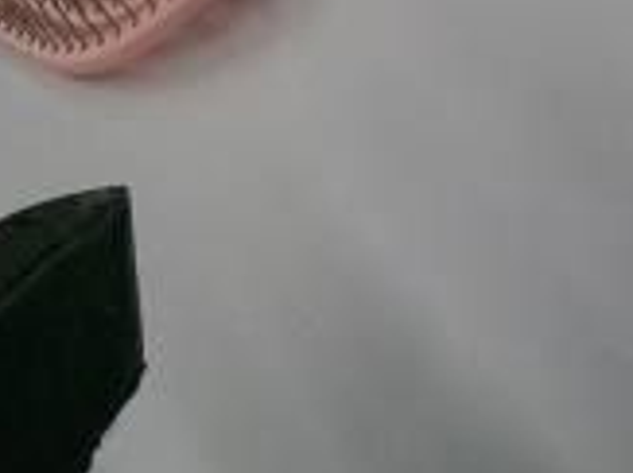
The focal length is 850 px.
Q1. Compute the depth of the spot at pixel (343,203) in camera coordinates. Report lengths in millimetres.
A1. 173

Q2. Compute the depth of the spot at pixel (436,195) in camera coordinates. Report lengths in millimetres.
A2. 168

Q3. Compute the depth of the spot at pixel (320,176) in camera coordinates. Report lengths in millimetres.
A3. 178

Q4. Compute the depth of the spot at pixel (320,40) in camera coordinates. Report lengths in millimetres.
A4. 197

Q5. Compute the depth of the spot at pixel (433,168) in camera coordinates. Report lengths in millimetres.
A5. 171

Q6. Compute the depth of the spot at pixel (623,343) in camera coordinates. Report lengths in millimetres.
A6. 143

